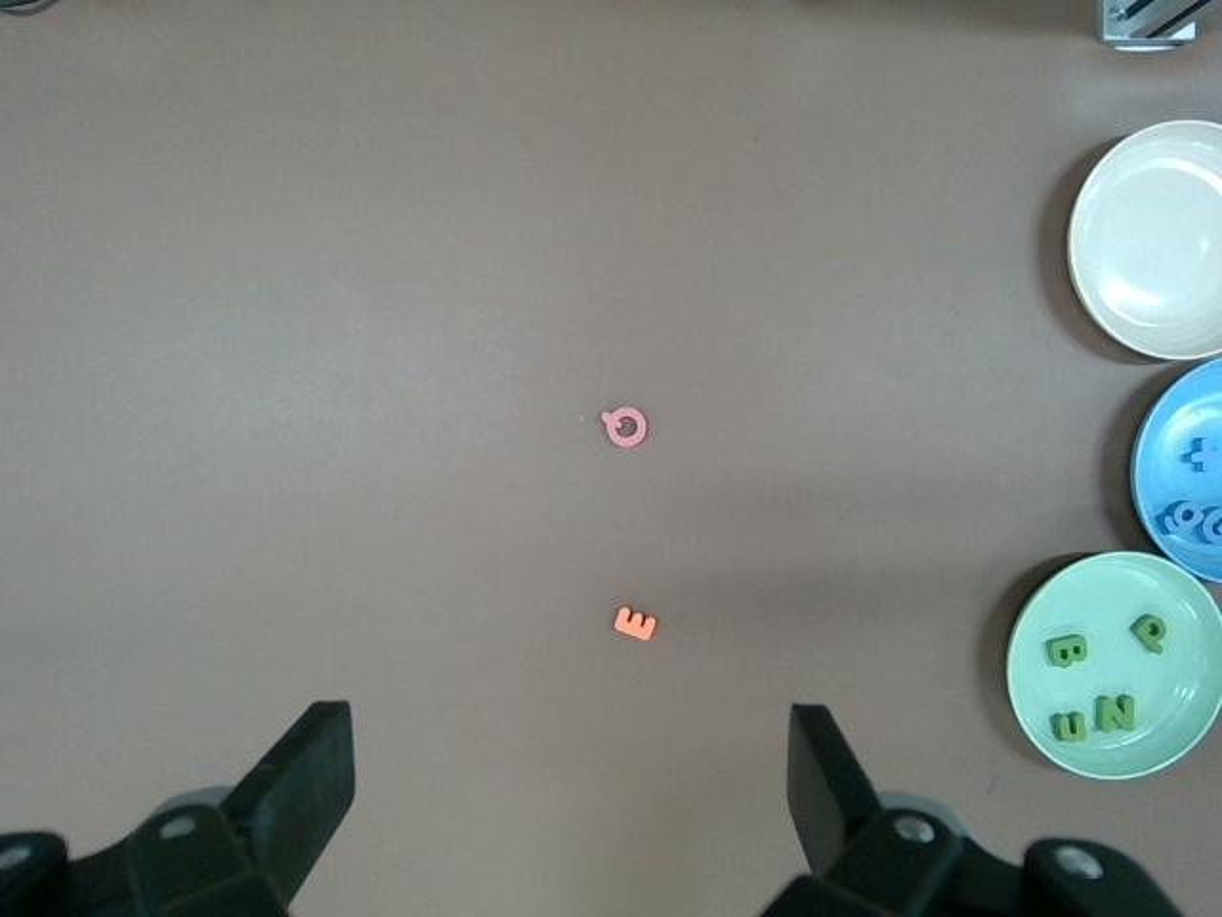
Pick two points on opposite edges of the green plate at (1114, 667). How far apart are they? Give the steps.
True size ≈ 19.7 cm
Opposite edges: (1114, 553), (1114, 778)
Size in pixels = 778 - 553 = 225 px
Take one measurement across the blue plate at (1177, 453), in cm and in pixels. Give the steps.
True size ≈ 15.6 cm
Opposite edges: (1177, 381), (1177, 562)
Size in pixels = 562 - 381 = 181 px
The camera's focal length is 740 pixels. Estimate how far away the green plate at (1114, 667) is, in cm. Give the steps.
Depth = focal length · true size / size in pixels = 740 · 19.7 / 225 = 64.8 cm
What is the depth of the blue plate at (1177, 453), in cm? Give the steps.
Depth = focal length · true size / size in pixels = 740 · 15.6 / 181 = 63.8 cm
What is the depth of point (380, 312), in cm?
61.3
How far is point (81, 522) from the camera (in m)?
0.607
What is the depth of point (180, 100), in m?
0.597
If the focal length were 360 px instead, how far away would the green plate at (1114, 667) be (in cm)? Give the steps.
Depth = focal length · true size / size in pixels = 360 · 19.7 / 225 = 31.5 cm
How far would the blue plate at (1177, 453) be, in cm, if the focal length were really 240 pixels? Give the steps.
Depth = focal length · true size / size in pixels = 240 · 15.6 / 181 = 20.7 cm
